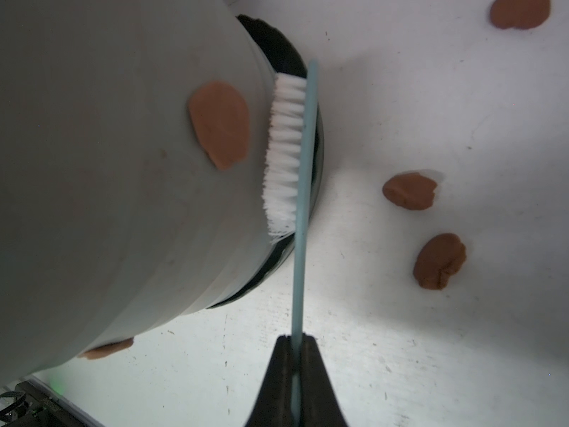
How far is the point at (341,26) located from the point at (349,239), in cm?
14.1 centimetres
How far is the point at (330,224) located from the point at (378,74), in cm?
9.8 centimetres
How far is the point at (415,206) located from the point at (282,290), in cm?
10.4 centimetres
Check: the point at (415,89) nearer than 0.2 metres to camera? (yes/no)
yes
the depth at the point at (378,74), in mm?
156 millimetres
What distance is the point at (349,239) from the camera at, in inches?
6.2 inches
